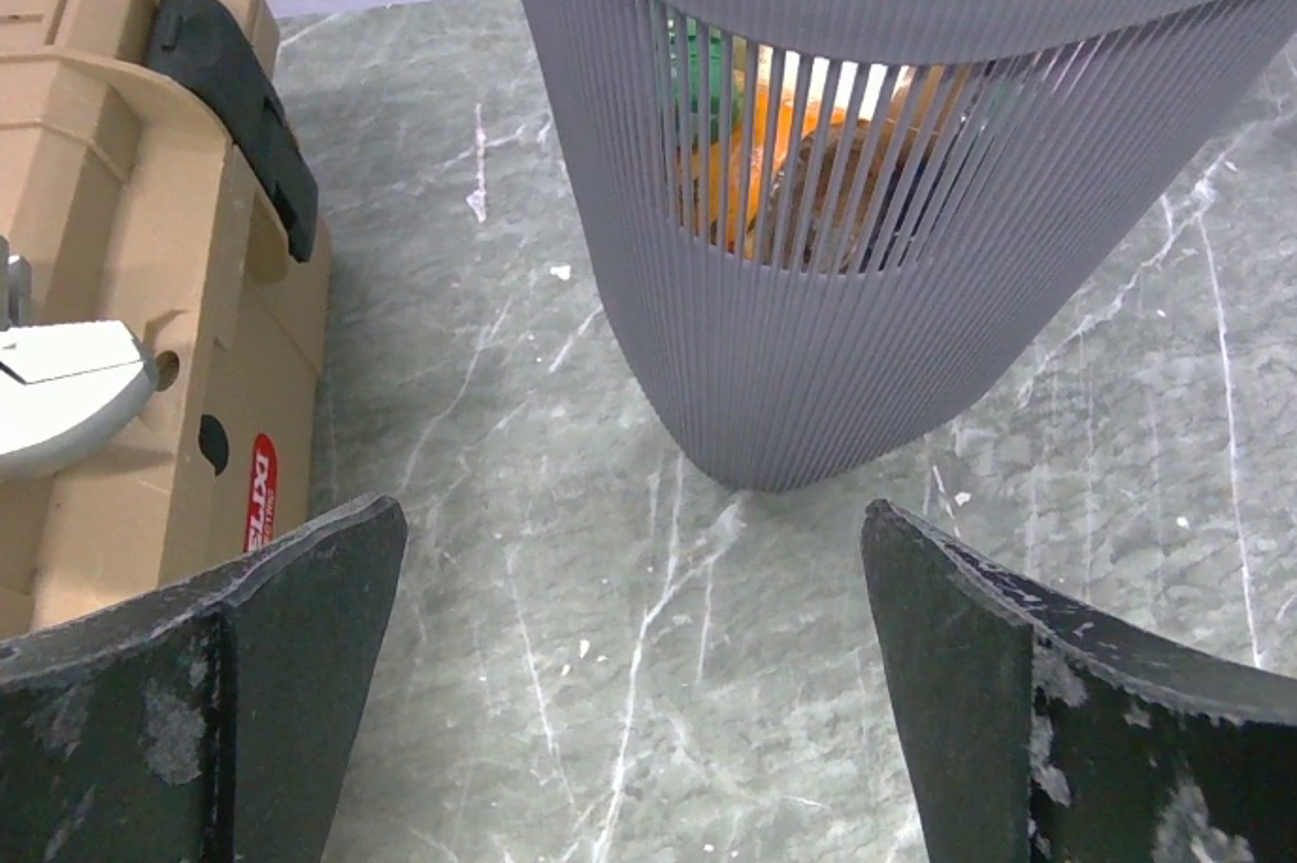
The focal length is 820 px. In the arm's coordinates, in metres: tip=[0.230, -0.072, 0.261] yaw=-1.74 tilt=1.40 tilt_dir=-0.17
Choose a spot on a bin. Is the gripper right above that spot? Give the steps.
Bin: pixel (873, 146)
Spot straight below the gripper: (641, 724)
Error right in the image ≈ 0.056 m
Error up in the image ≈ 0.099 m
Image right, in the arm's axes = (cos(yaw), sin(yaw)) = (cos(-1.74), sin(-1.74)) = (-0.168, -0.986)
Image up, in the arm's axes = (-sin(yaw), cos(yaw)) = (0.986, -0.168)
Move = error right × image right + error up × image up = 0.056 × (-0.168, -0.986) + 0.099 × (0.986, -0.168) = (0.088, -0.072) m
Goal = tip + move = (0.230, -0.072) + (0.088, -0.072) = (0.318, -0.144) m
Length of the move = √(0.088² + (-0.072)²) = 0.114 m
Lined up (within 0.02 m)? 0.114 ≥ 0.02, so no
